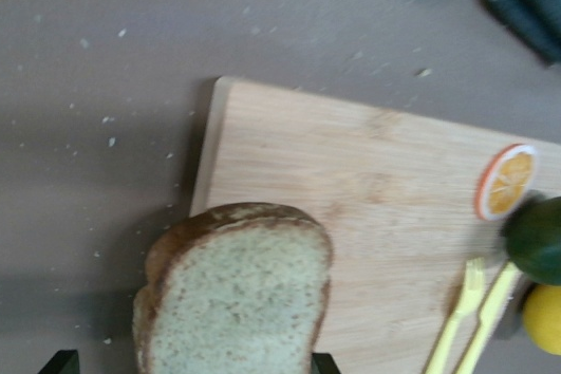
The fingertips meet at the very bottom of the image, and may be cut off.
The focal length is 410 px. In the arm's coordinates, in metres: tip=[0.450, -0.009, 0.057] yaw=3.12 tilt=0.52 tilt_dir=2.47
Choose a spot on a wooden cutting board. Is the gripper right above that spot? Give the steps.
Wooden cutting board: pixel (360, 192)
Where the gripper would land: (172, 316)
Offset right in the picture ≈ 0.122 m
Offset up in the picture ≈ 0.036 m
Picture right, in the arm's axes = (cos(yaw), sin(yaw)) = (cos(3.12), sin(3.12)) = (-1.000, 0.022)
Picture up, in the arm's axes = (-sin(yaw), cos(yaw)) = (-0.022, -1.000)
Move = offset right · picture right + offset up · picture up = 0.122 · (-1.000, 0.022) + 0.036 · (-0.022, -1.000) = (-0.123, -0.033) m
New position = tip + move = (0.450, -0.009) + (-0.123, -0.033) = (0.327, -0.042) m
Distance to move = √((-0.123)² + (-0.033)²) = 0.127 m
Lined up (within 0.02 m)? 0.127 ≥ 0.02, so no
